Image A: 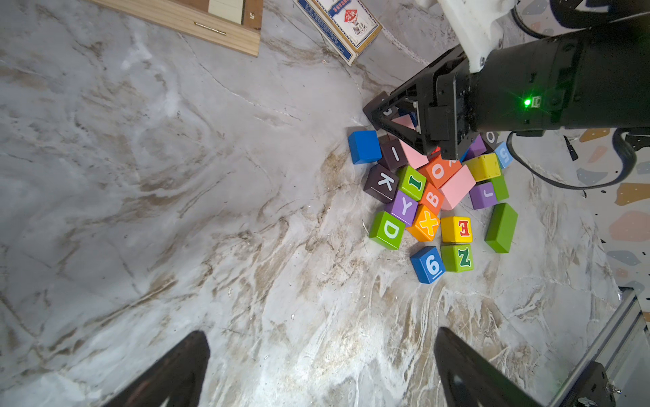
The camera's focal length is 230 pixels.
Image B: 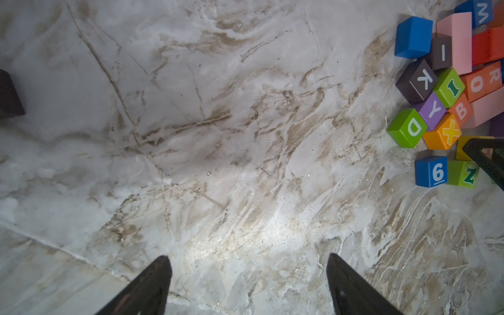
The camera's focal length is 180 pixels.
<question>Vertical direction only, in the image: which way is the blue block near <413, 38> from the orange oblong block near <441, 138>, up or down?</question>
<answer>Up</answer>
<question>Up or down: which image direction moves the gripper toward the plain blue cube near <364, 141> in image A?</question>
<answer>Up</answer>
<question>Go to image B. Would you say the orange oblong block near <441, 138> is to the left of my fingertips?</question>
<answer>No</answer>
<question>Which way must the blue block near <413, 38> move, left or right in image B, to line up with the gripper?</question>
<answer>Left</answer>
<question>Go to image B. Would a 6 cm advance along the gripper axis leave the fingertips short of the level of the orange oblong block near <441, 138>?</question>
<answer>Yes</answer>
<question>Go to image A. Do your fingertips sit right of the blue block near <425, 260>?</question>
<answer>No</answer>
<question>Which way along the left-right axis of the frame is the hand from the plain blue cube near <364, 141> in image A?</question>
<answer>Left</answer>
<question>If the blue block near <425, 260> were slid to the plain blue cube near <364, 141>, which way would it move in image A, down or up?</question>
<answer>Up</answer>
